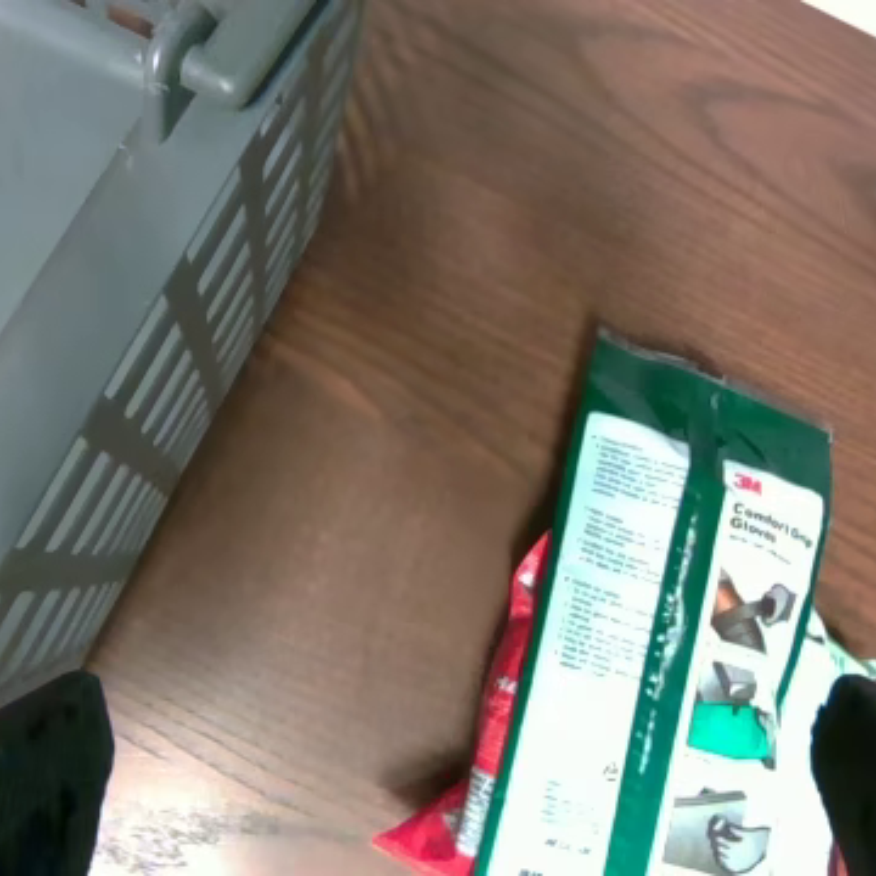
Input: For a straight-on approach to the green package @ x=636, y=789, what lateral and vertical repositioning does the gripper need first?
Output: right 76 millimetres, down 205 millimetres
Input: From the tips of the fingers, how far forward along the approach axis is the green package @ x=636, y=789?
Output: about 162 millimetres
